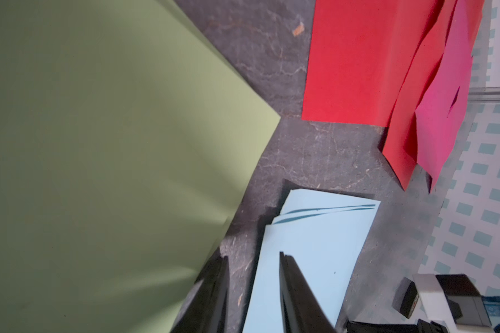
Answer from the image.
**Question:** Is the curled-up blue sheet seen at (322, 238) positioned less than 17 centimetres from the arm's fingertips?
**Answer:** yes

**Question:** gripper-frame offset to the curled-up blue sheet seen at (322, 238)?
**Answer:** 5.7 centimetres right, 3.1 centimetres down and 4.7 centimetres forward

